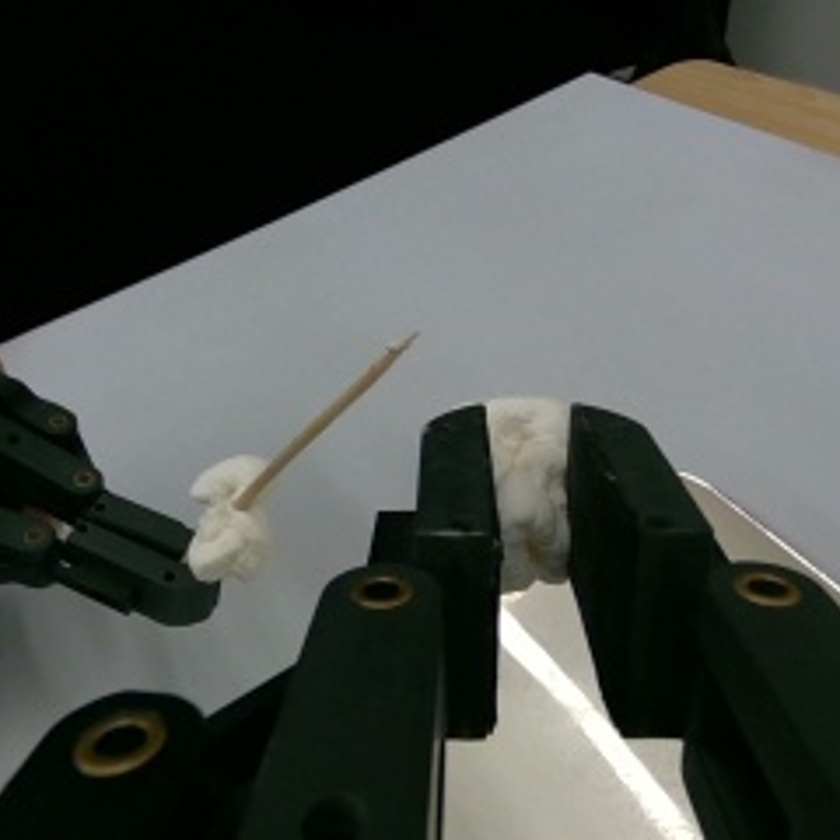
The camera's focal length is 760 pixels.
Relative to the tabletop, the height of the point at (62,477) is 0.095 m.
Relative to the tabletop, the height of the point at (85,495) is 0.091 m.
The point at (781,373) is 0.000 m above the tabletop.
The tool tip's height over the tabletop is 0.142 m.
